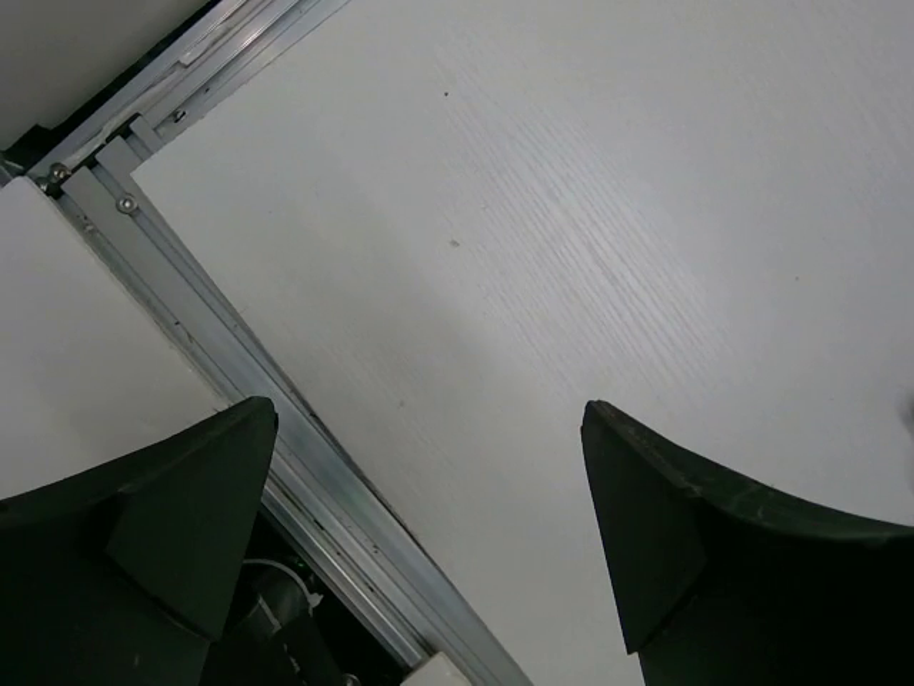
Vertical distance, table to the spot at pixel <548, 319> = 0.00 metres.
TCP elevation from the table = 0.20 metres.
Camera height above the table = 0.35 metres.
